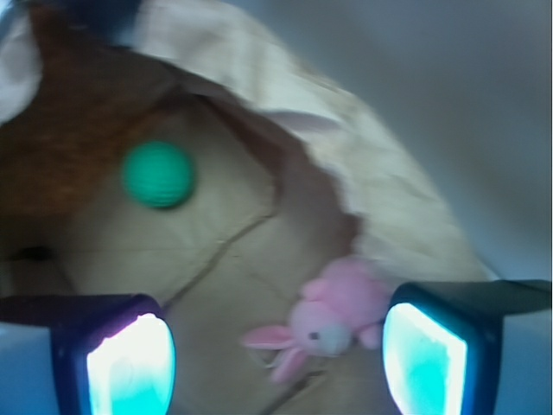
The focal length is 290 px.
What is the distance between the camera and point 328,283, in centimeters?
15.8 cm
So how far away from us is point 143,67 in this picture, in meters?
0.149 m
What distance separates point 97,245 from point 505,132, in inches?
11.5 in
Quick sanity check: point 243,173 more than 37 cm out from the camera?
No
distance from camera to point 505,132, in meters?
0.186 m
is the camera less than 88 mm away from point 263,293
No
